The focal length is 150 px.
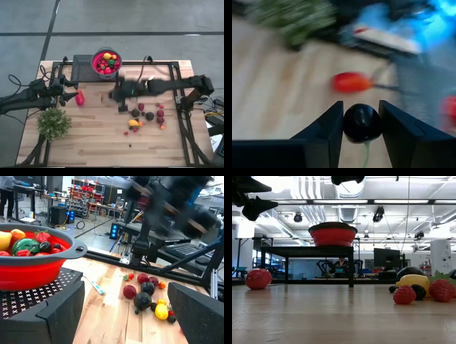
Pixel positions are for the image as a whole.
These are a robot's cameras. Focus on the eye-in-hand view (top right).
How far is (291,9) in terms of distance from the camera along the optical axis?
0.32 metres

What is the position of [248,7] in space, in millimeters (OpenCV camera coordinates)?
(-306, -245, 493)

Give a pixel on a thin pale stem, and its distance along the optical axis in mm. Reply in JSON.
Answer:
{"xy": [367, 147], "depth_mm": 374}

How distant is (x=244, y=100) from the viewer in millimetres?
355

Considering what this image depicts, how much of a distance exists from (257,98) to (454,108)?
428mm

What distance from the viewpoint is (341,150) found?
1.160 feet

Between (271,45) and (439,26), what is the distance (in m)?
3.38

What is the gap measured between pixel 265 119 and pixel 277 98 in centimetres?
5.5

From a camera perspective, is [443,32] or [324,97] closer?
[324,97]

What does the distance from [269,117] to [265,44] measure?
23.1 cm

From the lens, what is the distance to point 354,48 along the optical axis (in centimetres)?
55.1

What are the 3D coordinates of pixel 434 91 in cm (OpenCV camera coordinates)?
(21.8, 1.8, 35.6)

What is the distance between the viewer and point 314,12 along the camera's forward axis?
1.137 ft

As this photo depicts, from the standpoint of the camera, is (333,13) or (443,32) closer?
(333,13)

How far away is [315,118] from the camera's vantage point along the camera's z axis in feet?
1.24

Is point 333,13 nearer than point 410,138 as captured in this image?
No

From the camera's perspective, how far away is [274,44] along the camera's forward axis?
1.536 feet

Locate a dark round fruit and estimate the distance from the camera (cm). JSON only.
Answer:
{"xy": [361, 122], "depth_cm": 9.1}

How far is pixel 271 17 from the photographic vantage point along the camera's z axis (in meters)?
0.33
